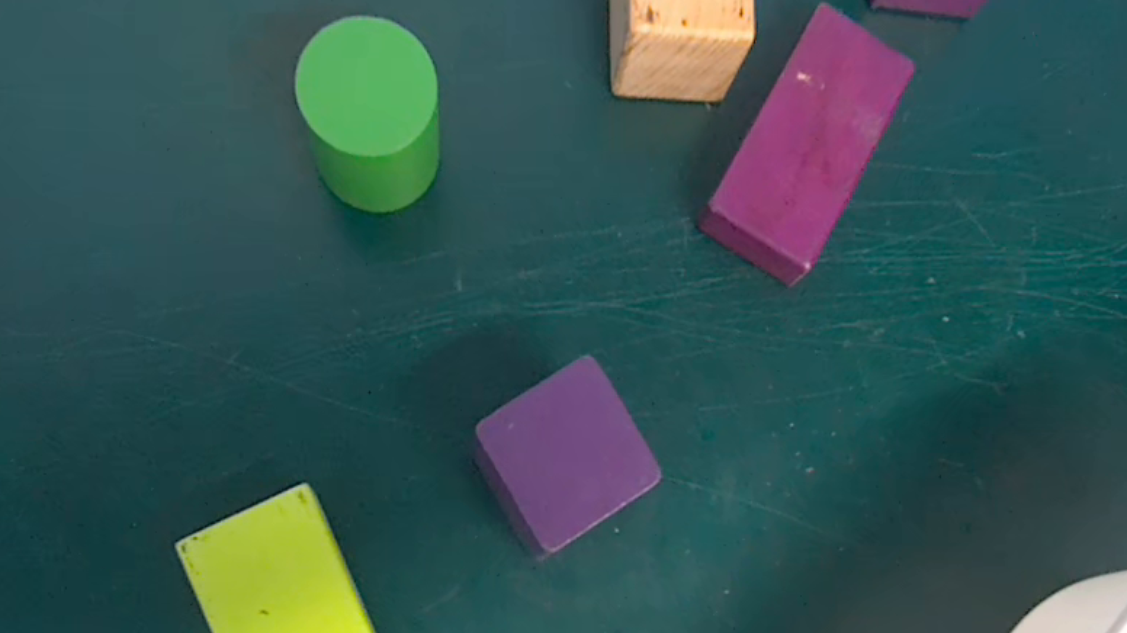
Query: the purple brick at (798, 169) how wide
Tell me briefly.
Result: Roughly 0.028 m.
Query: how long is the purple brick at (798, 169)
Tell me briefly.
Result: Around 0.060 m, longest side.
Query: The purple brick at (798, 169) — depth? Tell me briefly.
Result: 0.231 m.
